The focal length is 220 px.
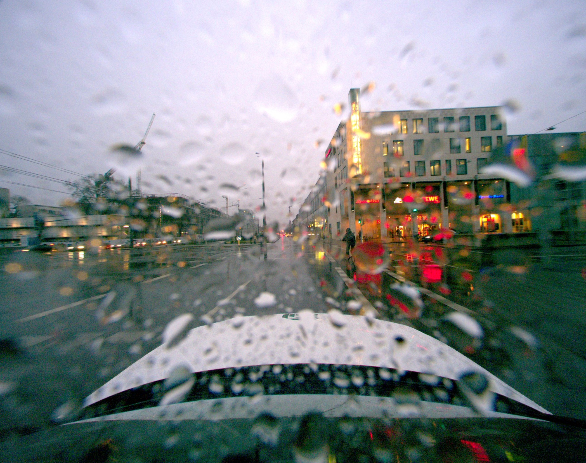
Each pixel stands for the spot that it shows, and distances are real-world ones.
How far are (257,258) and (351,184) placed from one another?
1888 centimetres

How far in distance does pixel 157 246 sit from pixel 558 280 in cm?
4322

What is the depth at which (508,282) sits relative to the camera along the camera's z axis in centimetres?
592

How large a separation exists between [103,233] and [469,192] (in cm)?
8162

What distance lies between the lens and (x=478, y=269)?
25.7 feet

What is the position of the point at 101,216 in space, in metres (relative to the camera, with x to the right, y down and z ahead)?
(-49.67, -3.37, 55.56)

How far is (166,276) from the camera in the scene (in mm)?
8078

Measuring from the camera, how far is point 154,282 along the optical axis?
23.5 ft

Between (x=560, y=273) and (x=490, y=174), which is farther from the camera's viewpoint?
(x=490, y=174)

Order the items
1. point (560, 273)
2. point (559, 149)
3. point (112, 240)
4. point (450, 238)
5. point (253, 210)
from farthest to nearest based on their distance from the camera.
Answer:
1. point (112, 240)
2. point (253, 210)
3. point (450, 238)
4. point (559, 149)
5. point (560, 273)

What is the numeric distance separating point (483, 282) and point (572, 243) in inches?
581

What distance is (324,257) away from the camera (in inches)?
1860

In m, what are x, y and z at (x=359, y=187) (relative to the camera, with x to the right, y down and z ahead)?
(10.87, -7.37, 38.44)

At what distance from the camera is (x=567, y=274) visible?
21.2ft

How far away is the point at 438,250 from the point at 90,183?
9140 centimetres

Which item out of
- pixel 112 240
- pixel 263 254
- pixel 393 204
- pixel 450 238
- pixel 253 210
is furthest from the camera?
pixel 112 240

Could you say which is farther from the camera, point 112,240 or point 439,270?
point 112,240

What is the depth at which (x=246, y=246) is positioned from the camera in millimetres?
29907

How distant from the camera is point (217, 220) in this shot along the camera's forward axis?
28.9m

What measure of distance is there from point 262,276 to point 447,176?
3903 cm

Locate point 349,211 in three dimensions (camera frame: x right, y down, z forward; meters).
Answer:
(8.63, -3.11, 36.01)

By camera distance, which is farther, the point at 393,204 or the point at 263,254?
the point at 393,204

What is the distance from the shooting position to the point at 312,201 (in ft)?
155
